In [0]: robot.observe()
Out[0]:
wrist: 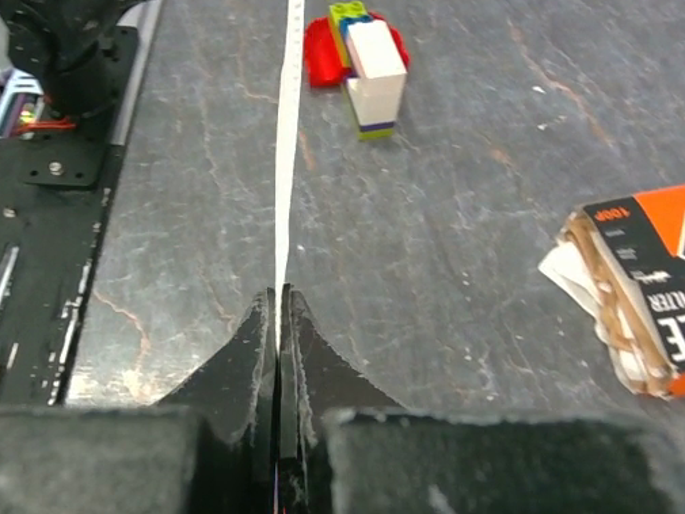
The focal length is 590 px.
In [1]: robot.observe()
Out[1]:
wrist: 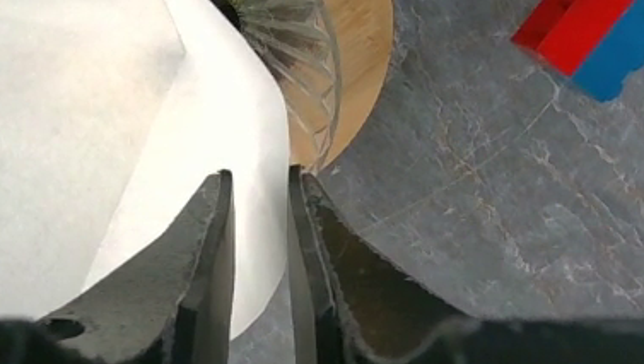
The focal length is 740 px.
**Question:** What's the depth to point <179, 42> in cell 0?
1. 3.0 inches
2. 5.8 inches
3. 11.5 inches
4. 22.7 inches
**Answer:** 4.

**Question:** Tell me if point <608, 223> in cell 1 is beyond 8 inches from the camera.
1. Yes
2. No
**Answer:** 1.

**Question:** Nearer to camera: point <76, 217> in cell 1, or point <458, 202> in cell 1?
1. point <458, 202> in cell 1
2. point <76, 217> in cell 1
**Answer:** 2.

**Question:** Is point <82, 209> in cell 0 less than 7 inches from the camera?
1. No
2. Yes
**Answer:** 1.

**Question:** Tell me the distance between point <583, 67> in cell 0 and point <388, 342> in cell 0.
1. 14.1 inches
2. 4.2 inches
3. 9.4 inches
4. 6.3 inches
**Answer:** 1.

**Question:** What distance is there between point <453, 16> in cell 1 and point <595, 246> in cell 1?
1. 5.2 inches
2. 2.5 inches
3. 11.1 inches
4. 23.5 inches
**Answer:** 1.

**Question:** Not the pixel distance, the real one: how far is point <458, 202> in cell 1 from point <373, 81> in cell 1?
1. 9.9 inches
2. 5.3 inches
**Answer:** 2.

